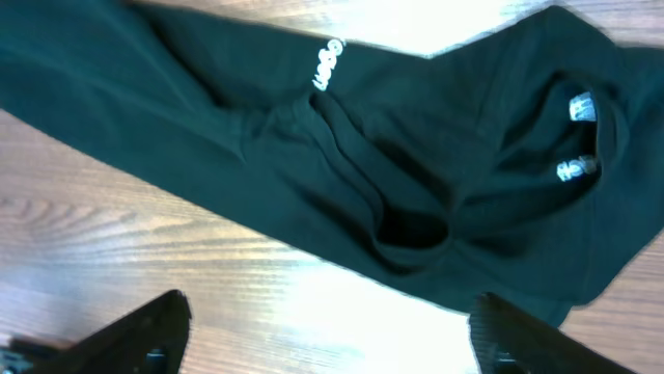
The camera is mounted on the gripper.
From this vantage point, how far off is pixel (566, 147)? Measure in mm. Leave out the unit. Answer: 202
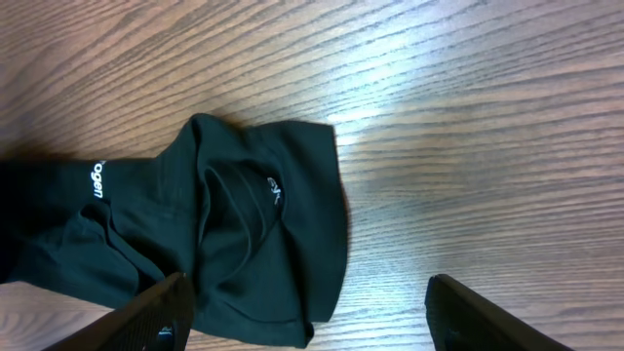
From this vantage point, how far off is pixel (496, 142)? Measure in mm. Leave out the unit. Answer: 210
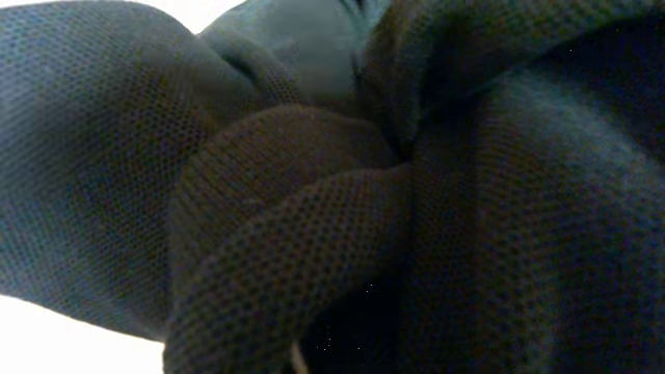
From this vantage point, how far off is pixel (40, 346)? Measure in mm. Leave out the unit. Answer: 271
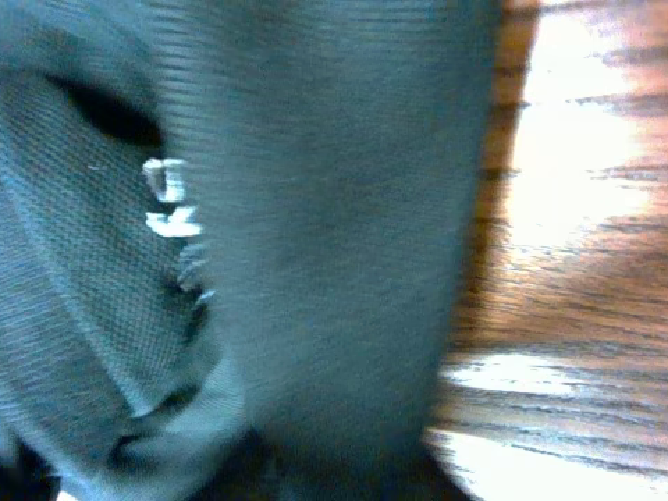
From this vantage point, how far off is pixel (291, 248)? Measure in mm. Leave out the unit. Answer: 68
